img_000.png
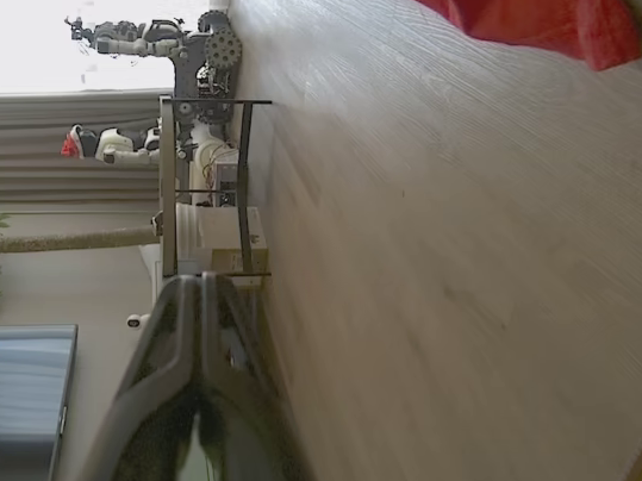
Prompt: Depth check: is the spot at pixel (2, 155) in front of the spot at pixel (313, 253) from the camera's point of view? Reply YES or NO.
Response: NO.

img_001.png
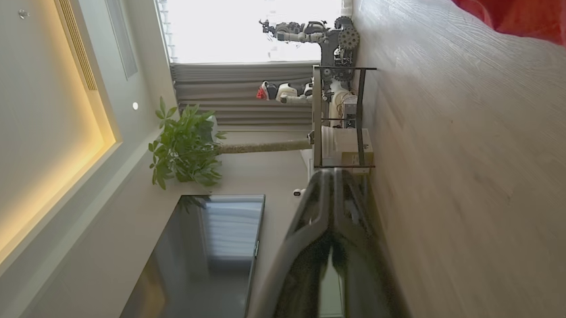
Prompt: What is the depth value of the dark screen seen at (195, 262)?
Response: About 2.72 meters.

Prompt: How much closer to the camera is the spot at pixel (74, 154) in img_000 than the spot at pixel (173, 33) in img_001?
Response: 0.69 meters.

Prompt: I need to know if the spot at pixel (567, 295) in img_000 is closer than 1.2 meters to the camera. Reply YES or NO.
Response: YES.

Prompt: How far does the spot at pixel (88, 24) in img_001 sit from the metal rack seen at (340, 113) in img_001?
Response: About 2.64 meters.

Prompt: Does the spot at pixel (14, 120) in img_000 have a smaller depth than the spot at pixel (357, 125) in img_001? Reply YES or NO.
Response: NO.

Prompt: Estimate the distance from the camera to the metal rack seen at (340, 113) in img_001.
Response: About 3.18 meters.

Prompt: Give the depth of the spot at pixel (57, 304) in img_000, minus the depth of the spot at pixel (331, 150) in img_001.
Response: 0.45 meters.

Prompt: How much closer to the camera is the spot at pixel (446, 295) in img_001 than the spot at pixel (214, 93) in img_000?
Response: 2.35 meters.

